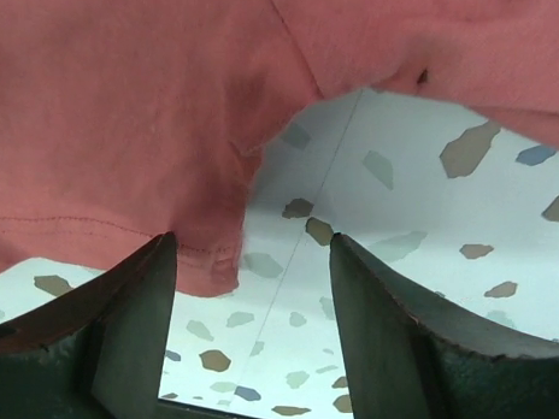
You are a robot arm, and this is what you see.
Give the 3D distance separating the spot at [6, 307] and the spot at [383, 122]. Approximately 7.1 inches.
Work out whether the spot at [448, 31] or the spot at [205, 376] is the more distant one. I think the spot at [205, 376].
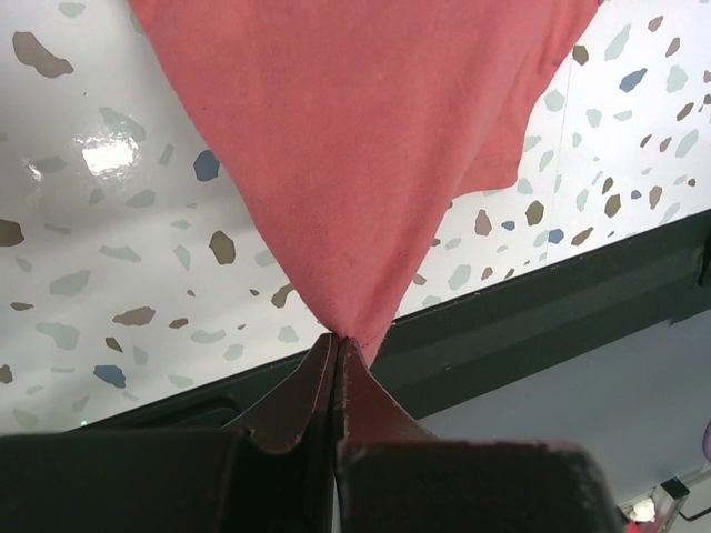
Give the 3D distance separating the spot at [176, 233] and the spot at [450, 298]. Approximately 7.3 inches.
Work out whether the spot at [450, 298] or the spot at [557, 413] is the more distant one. I think the spot at [557, 413].
